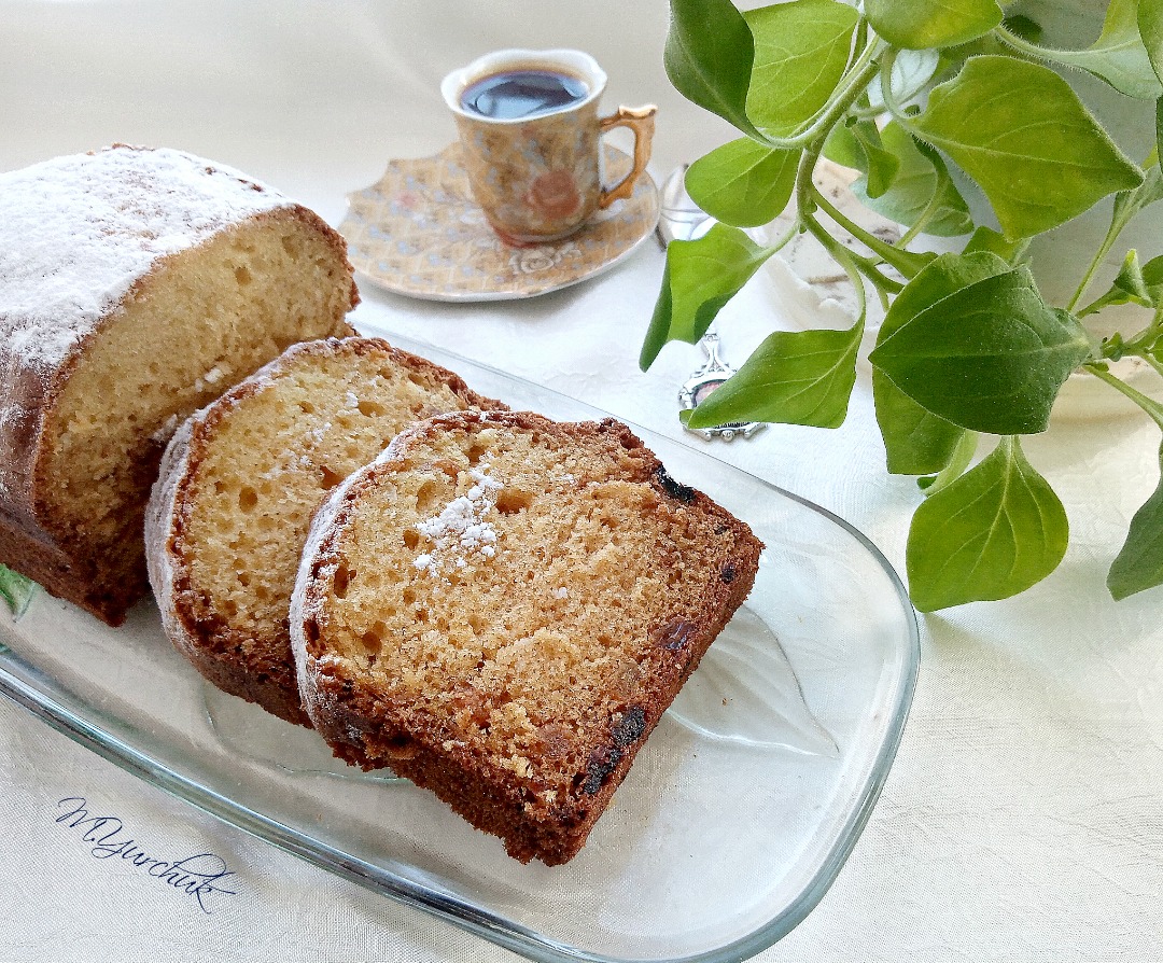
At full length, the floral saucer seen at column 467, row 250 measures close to one hundred twenty millimetres.
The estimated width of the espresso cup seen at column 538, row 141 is seventy-two millimetres.
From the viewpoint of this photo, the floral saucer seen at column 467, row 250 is six hundred twenty-seven millimetres away.
